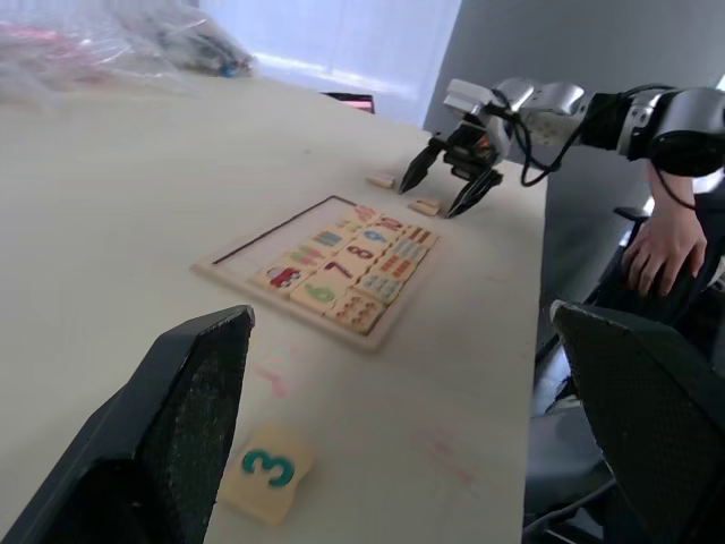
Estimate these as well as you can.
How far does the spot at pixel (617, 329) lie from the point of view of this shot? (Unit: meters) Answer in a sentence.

Measured from the camera, the spot at pixel (617, 329) is 0.080 meters away.

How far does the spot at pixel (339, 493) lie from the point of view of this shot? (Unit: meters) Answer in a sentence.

Measured from the camera, the spot at pixel (339, 493) is 0.175 meters away.

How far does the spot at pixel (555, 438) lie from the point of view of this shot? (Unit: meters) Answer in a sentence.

Measured from the camera, the spot at pixel (555, 438) is 0.431 meters away.

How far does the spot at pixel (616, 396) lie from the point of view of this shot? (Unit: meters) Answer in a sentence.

Measured from the camera, the spot at pixel (616, 396) is 0.078 meters away.

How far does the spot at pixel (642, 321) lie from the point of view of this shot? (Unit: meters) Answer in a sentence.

Measured from the camera, the spot at pixel (642, 321) is 0.081 meters away.

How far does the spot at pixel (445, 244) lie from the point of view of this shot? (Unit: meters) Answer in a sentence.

Measured from the camera, the spot at pixel (445, 244) is 0.411 meters away.

